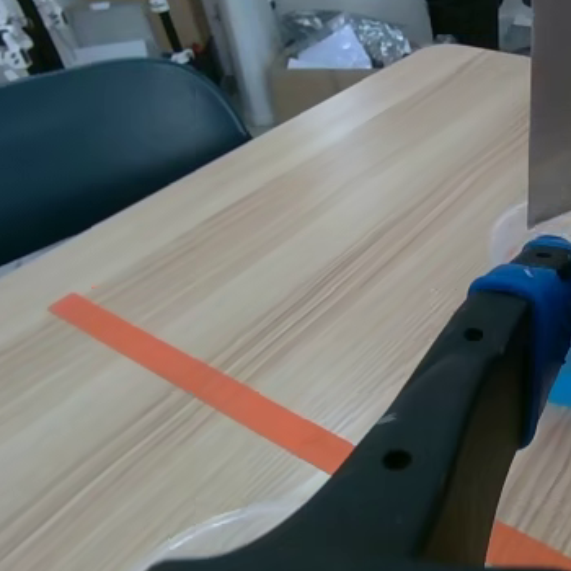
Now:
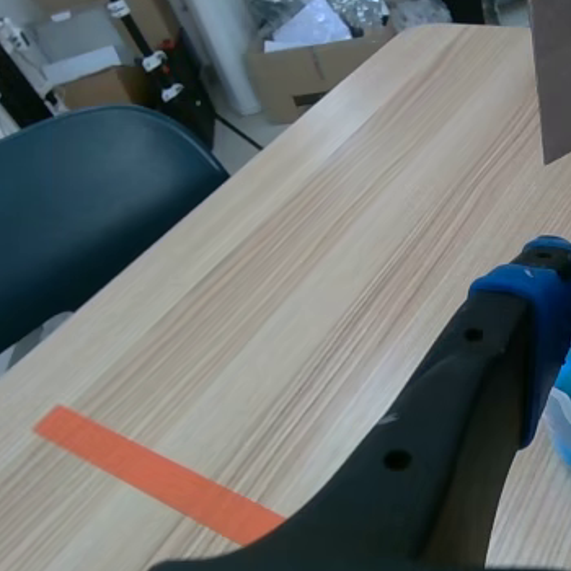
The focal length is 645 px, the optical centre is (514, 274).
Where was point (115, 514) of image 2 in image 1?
[113, 379]
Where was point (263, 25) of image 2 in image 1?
[290, 44]
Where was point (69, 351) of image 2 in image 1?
[87, 253]
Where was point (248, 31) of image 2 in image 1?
[275, 48]
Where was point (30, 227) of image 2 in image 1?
[66, 151]
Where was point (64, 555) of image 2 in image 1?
[64, 404]
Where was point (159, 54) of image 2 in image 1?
[188, 52]
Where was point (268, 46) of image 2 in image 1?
[291, 63]
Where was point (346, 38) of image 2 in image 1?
[367, 67]
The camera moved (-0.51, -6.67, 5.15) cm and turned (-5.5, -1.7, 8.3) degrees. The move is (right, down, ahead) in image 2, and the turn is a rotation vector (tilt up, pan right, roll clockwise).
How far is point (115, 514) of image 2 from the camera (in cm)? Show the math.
Match in image 1: (113, 379)
Lens distortion: too large to triangulate
Estimated depth ≈ 32.6 cm
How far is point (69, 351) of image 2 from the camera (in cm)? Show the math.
Match in image 1: (87, 253)
Lens distortion: too large to triangulate
Estimated depth ≈ 41.8 cm
